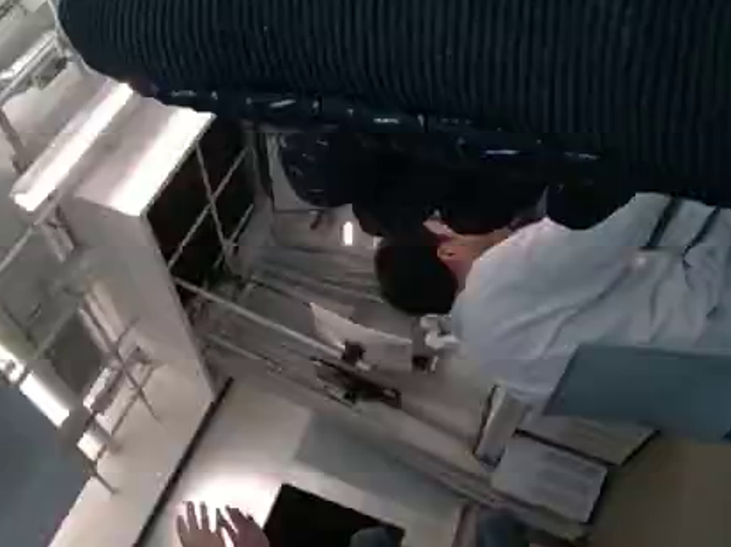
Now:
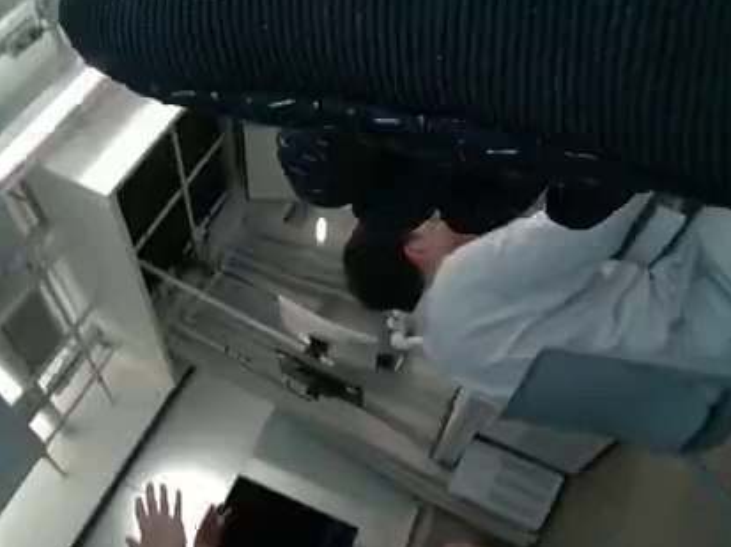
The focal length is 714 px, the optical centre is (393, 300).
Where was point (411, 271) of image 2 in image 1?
[446, 274]
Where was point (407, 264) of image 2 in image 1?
[442, 267]
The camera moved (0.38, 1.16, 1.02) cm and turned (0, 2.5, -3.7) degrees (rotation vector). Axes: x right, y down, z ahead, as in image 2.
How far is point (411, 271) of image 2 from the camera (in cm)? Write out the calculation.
In image 1: (446, 274)
Lens distortion: small
Corrected for the turn = (446, 274) rotated by (0, -2.5, 3.7) degrees = (416, 277)
Shift in y = 277 - 271 = 6 px, too small to triangulate
Depth by eye: about 144.3 cm
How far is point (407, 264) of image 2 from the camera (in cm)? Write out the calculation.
In image 1: (442, 267)
Lens distortion: small
Corrected for the turn = (442, 267) rotated by (0, -2.5, 3.7) degrees = (413, 269)
Shift in x = 413 - 407 = 6 px, too small to triangulate
Depth by eye: about 143.9 cm
